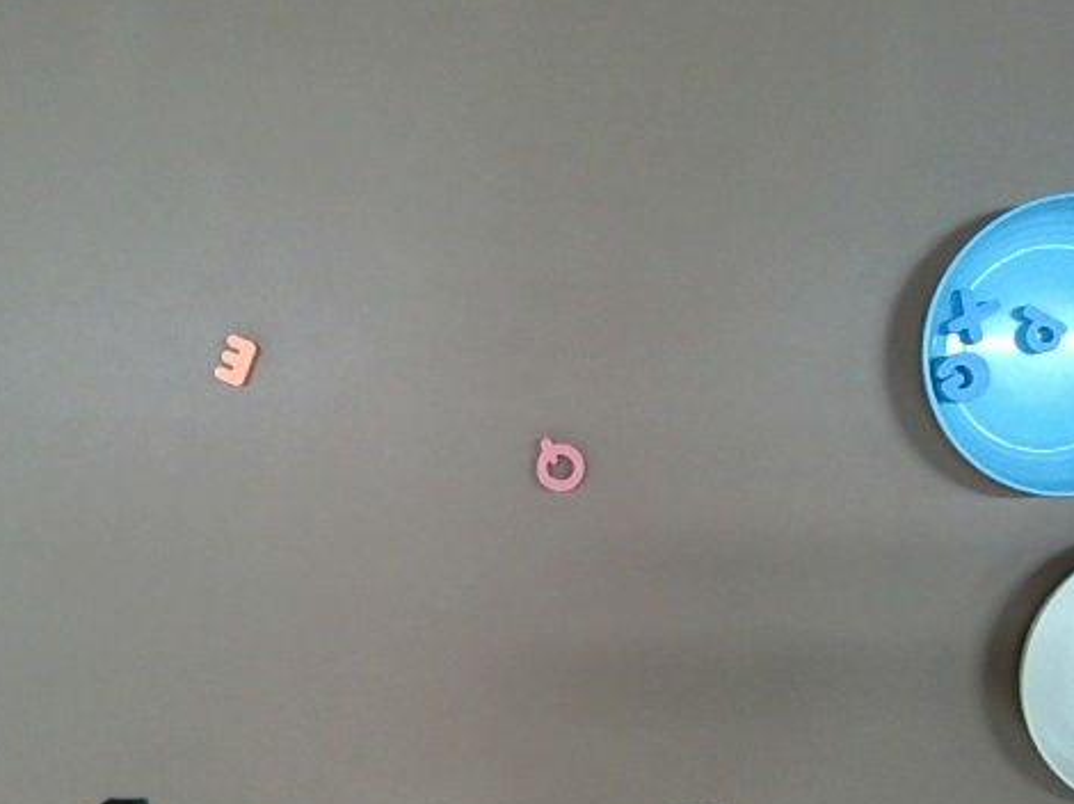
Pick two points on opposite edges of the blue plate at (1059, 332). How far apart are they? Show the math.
Actual size ≈ 19.6 cm
Edges: (1058, 197), (1058, 494)
Size in the image = 494 - 197 = 297 px
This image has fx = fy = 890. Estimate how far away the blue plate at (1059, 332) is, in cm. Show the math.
Distance = focal length * actual size / size in the image = 890 * 19.6 / 297 = 58.7 cm
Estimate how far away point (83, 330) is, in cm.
61.1
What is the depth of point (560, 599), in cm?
62.5
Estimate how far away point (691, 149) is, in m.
0.595
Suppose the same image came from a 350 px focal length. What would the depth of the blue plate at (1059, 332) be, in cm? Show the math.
Distance = focal length * actual size / size in the image = 350 * 19.6 / 297 = 23.1 cm
